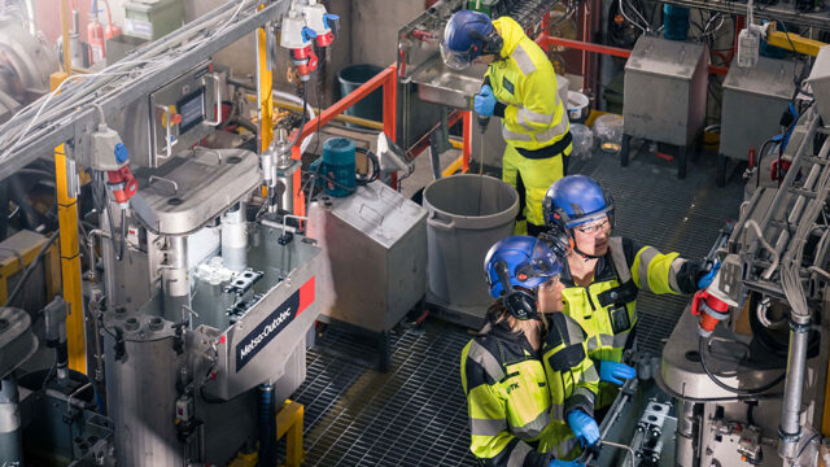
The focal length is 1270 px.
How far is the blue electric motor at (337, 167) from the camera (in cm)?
757.8
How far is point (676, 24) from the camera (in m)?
9.719
